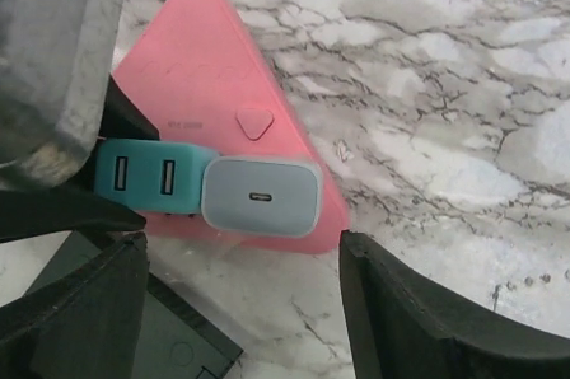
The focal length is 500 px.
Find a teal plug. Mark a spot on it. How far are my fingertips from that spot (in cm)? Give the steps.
Where the fingertips would meet: pixel (245, 245), depth: about 14.9 cm
Teal plug: pixel (146, 176), depth: about 18.1 cm
Forward = object depth - fingertip depth = 18.1 - 14.9 = 3.2 cm
Right of the fingertips: about -3.7 cm
Down from the fingertips: about -2.1 cm
Distance = sqrt(forward^2 + right^2 + down^2) = sqrt(3.2^2 + (-3.7)^2 + (-2.1)^2) = 5.3 cm
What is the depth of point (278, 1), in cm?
26.5
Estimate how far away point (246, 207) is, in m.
0.178
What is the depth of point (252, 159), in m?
0.179
